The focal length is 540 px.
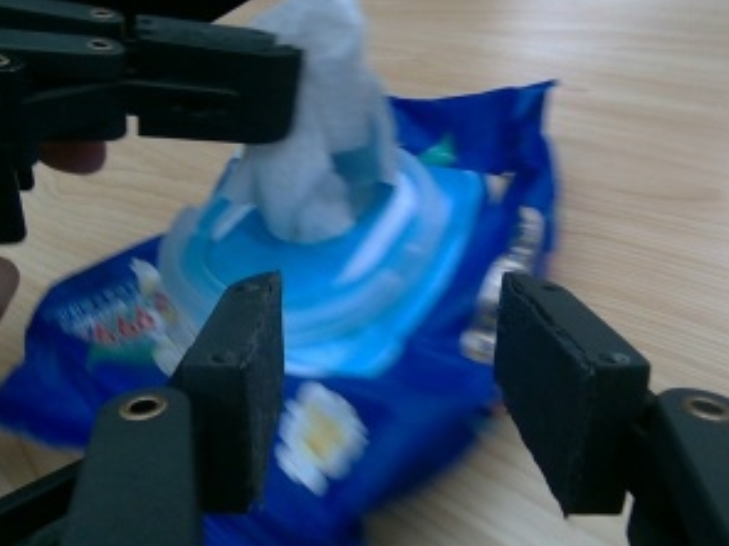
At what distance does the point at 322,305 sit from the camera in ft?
0.49

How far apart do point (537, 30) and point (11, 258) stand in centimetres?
32.5

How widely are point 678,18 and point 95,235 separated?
0.35 m

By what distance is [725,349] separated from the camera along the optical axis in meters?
0.17

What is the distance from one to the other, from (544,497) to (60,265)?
228mm

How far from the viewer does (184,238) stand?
0.17m

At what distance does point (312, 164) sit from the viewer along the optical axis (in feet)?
0.48

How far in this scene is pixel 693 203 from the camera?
0.701ft

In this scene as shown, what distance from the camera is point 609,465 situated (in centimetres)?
6.7

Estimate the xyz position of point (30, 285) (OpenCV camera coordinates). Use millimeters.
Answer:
(-155, 6, 243)

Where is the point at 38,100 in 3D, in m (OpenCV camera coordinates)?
(-0.061, -0.032, 0.098)

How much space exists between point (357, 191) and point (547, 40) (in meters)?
0.22

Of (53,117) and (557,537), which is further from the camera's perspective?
(557,537)

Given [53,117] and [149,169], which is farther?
[149,169]

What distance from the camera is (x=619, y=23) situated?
325mm

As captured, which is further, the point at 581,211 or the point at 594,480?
the point at 581,211

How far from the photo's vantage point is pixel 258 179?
15.2 centimetres
